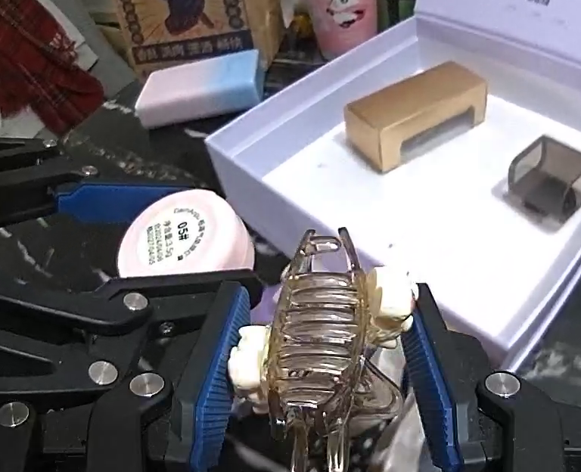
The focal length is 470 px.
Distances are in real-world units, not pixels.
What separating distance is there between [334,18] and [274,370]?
0.384m

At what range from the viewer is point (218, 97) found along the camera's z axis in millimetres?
397

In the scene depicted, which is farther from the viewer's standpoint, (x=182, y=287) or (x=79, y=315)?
(x=182, y=287)

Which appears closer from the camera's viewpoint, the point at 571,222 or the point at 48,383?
the point at 48,383

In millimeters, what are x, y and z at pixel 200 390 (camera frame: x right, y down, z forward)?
(-16, 28, 81)

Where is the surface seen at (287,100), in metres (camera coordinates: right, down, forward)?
(-0.002, -0.096, 0.323)

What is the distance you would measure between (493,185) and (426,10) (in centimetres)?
17.4

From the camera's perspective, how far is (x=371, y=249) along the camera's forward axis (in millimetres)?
281

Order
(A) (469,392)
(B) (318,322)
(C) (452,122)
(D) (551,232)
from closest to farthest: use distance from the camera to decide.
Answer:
(A) (469,392)
(B) (318,322)
(D) (551,232)
(C) (452,122)

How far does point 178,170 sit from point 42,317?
280mm

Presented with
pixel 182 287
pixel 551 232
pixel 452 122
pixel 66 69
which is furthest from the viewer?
pixel 66 69

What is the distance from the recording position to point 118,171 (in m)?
0.397

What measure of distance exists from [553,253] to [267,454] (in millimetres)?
195

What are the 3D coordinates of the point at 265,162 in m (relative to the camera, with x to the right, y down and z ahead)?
(-0.018, -0.054, 0.337)

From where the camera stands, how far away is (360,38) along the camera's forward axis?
41.5 cm

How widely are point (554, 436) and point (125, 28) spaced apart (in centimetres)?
50.3

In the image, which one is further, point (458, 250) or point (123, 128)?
point (123, 128)

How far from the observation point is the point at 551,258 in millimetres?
244

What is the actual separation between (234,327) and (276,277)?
0.179 meters

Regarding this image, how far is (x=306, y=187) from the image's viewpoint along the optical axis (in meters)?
0.329

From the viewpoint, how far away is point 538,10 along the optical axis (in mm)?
279

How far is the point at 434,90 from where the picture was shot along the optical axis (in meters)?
0.310

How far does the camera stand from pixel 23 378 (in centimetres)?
9.1
